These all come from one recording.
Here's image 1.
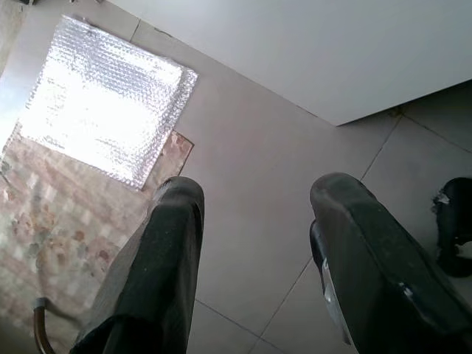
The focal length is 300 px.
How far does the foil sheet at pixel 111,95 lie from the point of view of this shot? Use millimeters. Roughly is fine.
671 millimeters
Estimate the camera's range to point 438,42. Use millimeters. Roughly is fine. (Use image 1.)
205 millimeters
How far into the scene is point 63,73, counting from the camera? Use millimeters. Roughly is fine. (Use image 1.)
680 millimeters
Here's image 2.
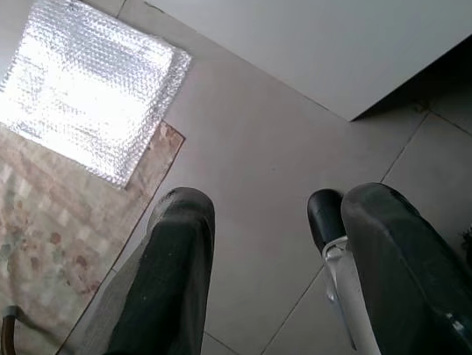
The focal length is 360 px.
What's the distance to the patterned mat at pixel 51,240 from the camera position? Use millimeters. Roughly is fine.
774 millimeters
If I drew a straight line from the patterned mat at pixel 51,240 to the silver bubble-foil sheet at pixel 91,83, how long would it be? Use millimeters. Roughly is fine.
341 millimeters
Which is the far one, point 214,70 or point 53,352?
point 53,352
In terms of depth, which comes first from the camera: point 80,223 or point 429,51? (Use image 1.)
point 429,51
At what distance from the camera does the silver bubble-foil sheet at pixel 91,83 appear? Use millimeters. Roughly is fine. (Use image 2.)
716 millimeters
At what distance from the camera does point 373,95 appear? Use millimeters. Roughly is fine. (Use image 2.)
377 millimeters
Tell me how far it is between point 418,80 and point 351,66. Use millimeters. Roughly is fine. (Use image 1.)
74 millimeters
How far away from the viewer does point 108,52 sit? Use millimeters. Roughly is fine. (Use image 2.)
704 millimeters
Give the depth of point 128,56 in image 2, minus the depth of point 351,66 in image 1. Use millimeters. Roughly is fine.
375 millimeters
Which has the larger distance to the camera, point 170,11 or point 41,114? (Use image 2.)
point 41,114
